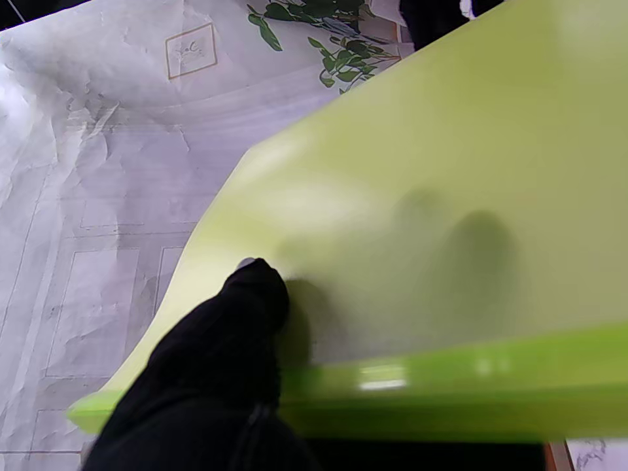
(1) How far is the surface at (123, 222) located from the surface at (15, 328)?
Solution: 25.0 cm
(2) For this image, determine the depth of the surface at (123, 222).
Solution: 65.1 cm
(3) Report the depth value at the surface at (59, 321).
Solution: 57.8 cm
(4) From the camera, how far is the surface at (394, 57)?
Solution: 69.5 cm
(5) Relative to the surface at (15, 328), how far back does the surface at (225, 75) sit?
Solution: 17.6 cm
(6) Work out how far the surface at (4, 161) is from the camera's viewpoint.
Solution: 73.1 cm
